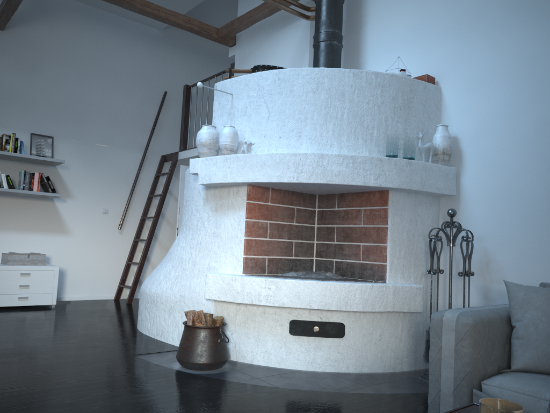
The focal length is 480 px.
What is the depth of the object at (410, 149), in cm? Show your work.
Edges: (409, 136), (408, 159)
True size ≈ 17.8 cm
Apparent size = √((409 − 408)² + (159 − 136)²) = 23 px
Distance = focal length × true size / apparent size = 480 × 17.8 / 23 = 371.5 cm
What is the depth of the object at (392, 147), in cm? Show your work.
Edges: (392, 133), (391, 157)
True size ≈ 18.2 cm
Apparent size = √((392 − 391)² + (157 − 133)²) = 24 px
Distance = focal length × true size / apparent size = 480 × 18.2 / 24 = 364.0 cm
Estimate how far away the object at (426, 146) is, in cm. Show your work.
Edges: (424, 131), (428, 162)
True size ≈ 24.5 cm
Apparent size = √((428 − 424)² + (162 − 131)²) = 31 px
Distance = focal length × true size / apparent size = 480 × 24.5 / 31 = 379.4 cm
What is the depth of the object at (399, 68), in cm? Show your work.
Edges: (393, 61), (411, 77)
True size ≈ 19.7 cm
Apparent size = √((411 − 393)² + (77 − 61)²) = 24 px
Distance = focal length × true size / apparent size = 480 × 19.7 / 24 = 394.0 cm
